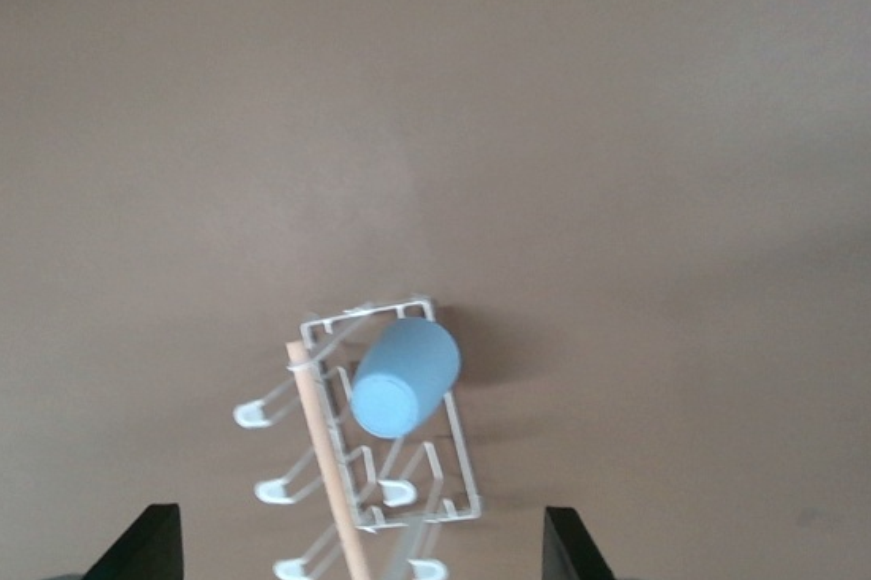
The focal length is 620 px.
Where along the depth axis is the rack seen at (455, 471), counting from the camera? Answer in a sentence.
The camera is 62.0 centimeters from the rack seen at (455, 471).

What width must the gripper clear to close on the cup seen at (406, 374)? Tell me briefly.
Approximately 7.0 centimeters.

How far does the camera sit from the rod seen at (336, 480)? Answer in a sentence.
That's 45.9 centimeters.

